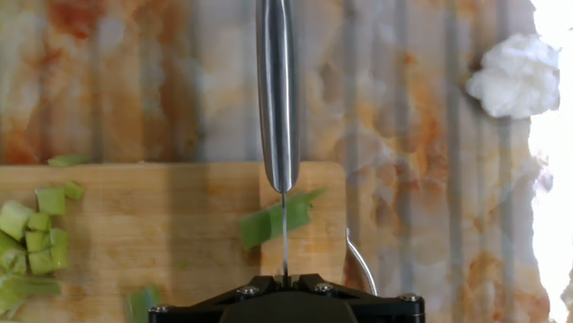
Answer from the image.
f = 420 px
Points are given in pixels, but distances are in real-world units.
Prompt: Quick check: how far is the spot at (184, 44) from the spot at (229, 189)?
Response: Approximately 12.0 cm.

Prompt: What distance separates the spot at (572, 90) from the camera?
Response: Approximately 33.5 cm.

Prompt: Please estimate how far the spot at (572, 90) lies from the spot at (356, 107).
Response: Approximately 17.2 cm.

